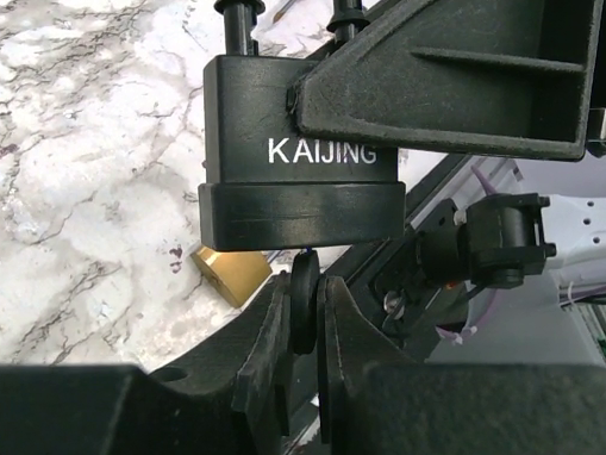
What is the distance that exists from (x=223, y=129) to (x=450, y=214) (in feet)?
1.70

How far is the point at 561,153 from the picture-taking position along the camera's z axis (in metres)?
0.12

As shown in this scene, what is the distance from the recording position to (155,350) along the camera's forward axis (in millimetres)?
334

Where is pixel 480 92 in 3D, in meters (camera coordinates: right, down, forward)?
(0.049, -0.038, 0.127)

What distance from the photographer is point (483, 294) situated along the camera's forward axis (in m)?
0.61

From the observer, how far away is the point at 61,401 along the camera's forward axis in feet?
0.11

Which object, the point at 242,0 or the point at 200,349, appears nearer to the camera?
the point at 200,349

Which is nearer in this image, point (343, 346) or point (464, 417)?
point (464, 417)

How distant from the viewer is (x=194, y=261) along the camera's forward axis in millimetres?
366

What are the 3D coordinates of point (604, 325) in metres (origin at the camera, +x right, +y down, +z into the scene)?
(0.563, 0.184, 0.835)

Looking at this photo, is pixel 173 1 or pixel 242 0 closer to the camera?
pixel 242 0

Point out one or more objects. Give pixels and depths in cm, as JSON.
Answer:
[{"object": "black-headed key", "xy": [303, 299], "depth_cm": 12.6}, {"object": "black padlock", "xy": [301, 162], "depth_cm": 11.6}]

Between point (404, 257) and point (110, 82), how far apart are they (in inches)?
13.02

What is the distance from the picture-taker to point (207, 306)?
366 mm

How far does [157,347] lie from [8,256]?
0.11 metres

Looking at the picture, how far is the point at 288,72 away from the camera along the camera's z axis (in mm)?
113

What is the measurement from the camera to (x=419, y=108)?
122 millimetres

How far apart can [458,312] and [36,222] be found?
18.05 inches
